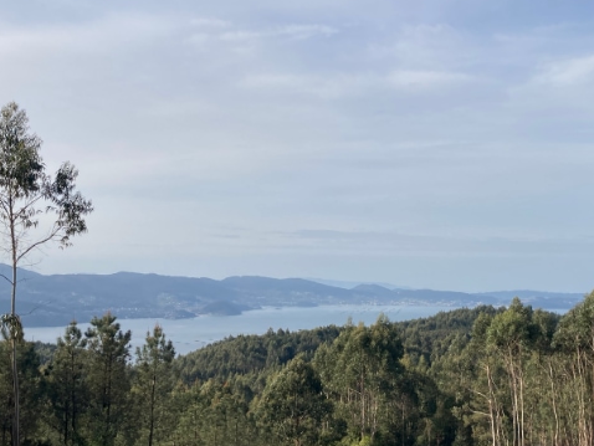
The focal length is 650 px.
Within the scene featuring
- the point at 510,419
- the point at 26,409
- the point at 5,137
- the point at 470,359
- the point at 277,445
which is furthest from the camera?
the point at 470,359

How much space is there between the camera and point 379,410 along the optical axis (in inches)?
2126

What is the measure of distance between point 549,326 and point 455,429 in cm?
2688

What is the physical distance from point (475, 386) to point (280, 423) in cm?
2133

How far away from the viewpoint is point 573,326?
28.4 meters

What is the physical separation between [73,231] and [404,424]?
154 ft

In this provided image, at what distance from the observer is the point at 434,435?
2192 inches

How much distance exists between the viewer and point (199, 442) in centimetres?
4115

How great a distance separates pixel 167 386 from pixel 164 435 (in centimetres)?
626

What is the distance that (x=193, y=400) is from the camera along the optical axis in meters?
44.0

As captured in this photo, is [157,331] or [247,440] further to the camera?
[247,440]

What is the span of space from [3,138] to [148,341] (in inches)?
617

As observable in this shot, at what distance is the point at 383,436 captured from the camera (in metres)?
43.9

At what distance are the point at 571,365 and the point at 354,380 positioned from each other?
16620 millimetres

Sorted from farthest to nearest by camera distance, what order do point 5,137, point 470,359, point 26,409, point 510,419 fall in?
1. point 470,359
2. point 510,419
3. point 26,409
4. point 5,137

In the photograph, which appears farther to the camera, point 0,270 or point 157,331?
point 157,331

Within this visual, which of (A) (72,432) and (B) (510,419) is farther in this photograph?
(B) (510,419)

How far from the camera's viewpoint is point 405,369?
58.4m

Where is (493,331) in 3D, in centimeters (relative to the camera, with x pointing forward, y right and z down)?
(3154, 932, 519)

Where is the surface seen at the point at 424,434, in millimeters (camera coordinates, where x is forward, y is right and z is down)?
(57089, 11085, 18542)

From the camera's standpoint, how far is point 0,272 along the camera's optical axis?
54.1ft

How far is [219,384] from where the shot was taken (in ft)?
246

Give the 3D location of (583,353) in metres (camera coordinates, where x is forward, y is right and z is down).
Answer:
(31.23, 13.33, 6.15)
